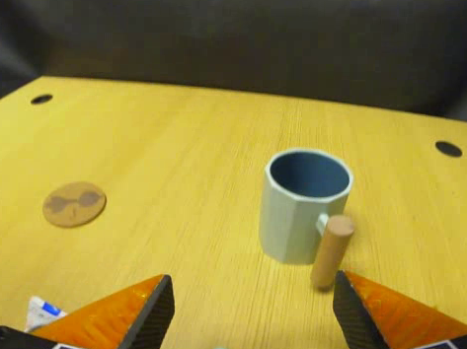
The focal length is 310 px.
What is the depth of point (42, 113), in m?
0.542
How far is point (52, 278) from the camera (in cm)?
24.1
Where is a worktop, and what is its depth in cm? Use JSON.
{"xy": [176, 174], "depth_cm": 41.4}
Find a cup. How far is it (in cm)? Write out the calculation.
Pixel: (302, 204)
Edge pixels: (261, 201), (342, 211)
Apparent size = √((342 − 261)² + (211 − 201)²) = 82 px
Physical size ≈ 7.0 cm
Distance = focal length × physical size / apparent size = 310 × 7.0 / 82 = 26.5 cm
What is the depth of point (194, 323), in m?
0.227
